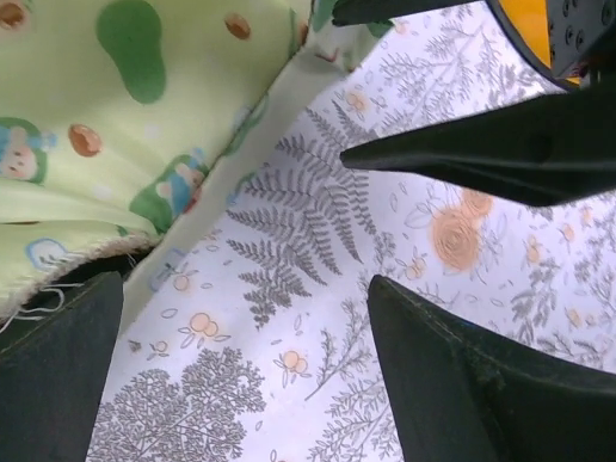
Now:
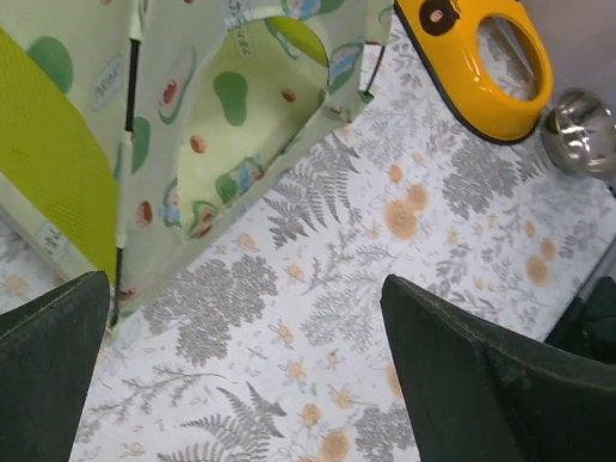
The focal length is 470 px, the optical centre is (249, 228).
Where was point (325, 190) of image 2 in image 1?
[333, 210]
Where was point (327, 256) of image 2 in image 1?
[345, 322]
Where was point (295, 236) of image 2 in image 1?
[289, 300]
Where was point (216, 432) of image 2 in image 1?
out of view
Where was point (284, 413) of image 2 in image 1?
out of view
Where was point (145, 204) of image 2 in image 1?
out of view
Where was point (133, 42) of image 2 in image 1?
out of view
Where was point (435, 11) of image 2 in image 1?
out of view
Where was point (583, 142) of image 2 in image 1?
out of view
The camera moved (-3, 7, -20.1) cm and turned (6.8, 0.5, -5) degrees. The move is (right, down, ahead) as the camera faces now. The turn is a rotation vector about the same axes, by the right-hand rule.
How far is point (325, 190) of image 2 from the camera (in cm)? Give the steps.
In image 1: (333, 210)
Lens distortion: small
Without the rotation = (333, 210) rotated by (-6.8, -0.5, 5) degrees = (328, 273)
Disparity in y = 273 − 190 = 83 px
Pixels from centre = 273 − 228 = 45 px
Depth = (focal length × move down − pixels from centre × move ahead) / disparity = (470 × 7 − 45 × (-20.1)) / 83 = (3290 − (-904.5)) / 83 = 4194.5 / 83 = 50.5 cm
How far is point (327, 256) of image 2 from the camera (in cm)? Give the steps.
In image 1: (345, 322)
Lens distortion: small
Without the rotation = (345, 322) rotated by (-6.8, -0.5, 5) degrees = (333, 390)
Disparity in y = 390 − 256 = 134 px
Pixels from centre = 390 − 228 = 162 px
Depth = (focal length × move down − pixels from centre × move ahead) / disparity = (470 × 7 − 162 × (-20.1)) / 134 = (3290 − (-3256.2)) / 134 = 6546.2 / 134 = 48.9 cm
